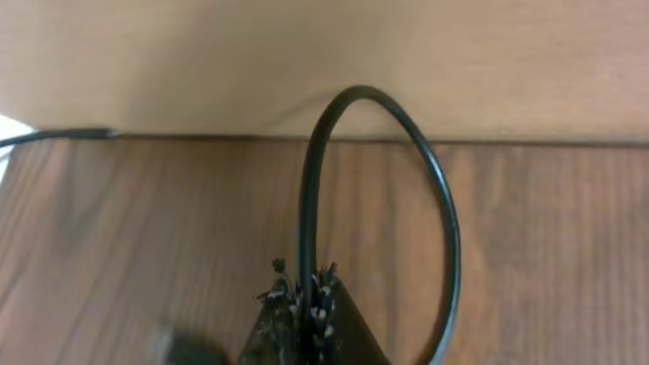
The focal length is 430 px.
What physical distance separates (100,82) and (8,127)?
0.178 metres

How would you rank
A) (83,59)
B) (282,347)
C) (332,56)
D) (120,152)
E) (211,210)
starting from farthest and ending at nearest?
(120,152)
(211,210)
(83,59)
(332,56)
(282,347)

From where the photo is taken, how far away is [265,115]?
198 mm

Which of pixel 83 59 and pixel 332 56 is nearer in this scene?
pixel 332 56

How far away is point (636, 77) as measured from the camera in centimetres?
12.9

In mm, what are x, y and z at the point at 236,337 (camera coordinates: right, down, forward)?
(-42, 74, 203)

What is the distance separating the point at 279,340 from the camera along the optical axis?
72mm

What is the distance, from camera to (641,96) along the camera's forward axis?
0.455 ft

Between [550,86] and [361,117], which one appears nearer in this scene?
[550,86]

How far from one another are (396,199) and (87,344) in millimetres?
190

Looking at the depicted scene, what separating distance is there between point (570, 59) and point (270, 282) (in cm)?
15.0

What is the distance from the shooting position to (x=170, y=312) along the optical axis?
221mm

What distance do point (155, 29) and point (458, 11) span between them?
0.321ft

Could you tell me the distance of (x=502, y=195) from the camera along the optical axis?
178 mm

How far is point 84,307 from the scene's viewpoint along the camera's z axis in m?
0.244

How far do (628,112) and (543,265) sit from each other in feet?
0.200

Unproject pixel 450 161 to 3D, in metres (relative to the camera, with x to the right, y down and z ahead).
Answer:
(0.055, -0.009, 0.189)

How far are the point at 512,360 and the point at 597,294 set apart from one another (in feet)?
0.123

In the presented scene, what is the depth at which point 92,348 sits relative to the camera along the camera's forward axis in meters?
0.233

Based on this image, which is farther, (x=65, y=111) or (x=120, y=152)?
(x=120, y=152)

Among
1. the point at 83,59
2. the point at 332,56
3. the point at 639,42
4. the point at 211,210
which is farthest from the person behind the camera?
the point at 211,210

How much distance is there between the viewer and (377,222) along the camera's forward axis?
19.4 centimetres

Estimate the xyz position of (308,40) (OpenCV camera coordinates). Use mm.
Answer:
(-5, -45, 134)
